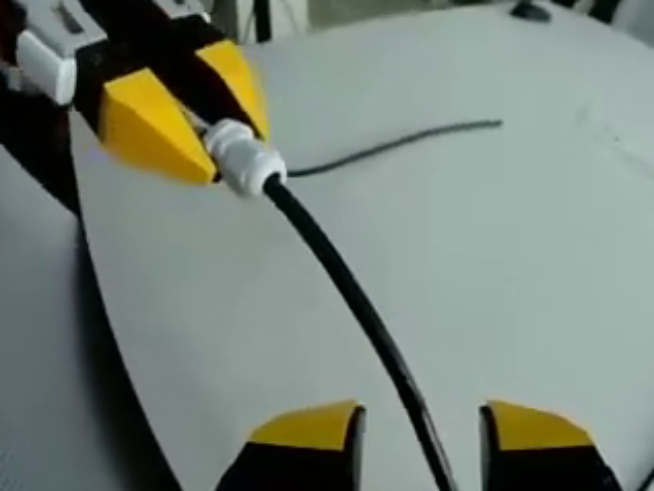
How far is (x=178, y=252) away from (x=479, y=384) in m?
0.25

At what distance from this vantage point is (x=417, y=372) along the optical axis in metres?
0.28

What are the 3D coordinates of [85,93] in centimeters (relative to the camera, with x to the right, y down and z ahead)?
(-8.5, -4.7, 12.6)

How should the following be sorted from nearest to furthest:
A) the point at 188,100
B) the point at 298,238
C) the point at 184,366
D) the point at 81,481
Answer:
the point at 188,100
the point at 81,481
the point at 184,366
the point at 298,238

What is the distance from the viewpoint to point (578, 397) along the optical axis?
0.25m

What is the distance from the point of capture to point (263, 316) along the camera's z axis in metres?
0.31

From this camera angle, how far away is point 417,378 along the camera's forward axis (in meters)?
0.27

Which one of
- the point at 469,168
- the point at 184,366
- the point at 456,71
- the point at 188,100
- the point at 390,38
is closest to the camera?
the point at 188,100

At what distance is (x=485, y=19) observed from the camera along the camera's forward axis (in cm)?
79.5

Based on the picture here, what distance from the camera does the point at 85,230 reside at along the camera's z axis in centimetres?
37.4

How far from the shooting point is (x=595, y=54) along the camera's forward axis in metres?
0.69

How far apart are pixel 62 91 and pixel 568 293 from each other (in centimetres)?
34.9

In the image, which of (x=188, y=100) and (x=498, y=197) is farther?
(x=498, y=197)

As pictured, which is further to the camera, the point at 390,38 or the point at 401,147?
the point at 390,38

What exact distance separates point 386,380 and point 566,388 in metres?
0.12

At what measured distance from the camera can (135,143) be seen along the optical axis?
13.2 centimetres

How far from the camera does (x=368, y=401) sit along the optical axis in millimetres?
263

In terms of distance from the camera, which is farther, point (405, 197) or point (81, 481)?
point (405, 197)

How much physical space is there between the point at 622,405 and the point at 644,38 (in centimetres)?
102.8

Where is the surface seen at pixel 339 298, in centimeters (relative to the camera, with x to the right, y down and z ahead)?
(0.9, 3.9, 31.9)

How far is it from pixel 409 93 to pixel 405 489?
470 mm

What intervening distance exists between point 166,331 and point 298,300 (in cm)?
10.1

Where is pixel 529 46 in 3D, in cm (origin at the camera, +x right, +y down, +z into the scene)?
(37.1, -37.2, 69.2)
